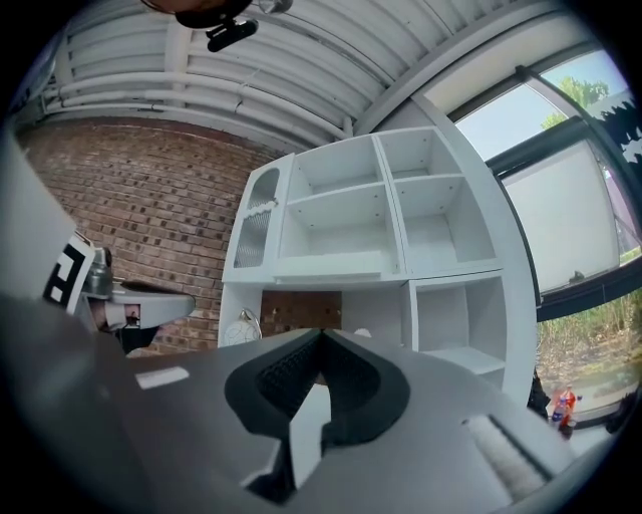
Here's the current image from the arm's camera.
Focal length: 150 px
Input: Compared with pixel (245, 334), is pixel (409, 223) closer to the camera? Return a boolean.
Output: False
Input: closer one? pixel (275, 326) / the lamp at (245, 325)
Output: It looks like the lamp at (245, 325) is nearer.
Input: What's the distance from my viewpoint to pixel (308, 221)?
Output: I'd estimate 694 millimeters.
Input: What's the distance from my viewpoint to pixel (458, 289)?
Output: It's about 471 millimeters away.
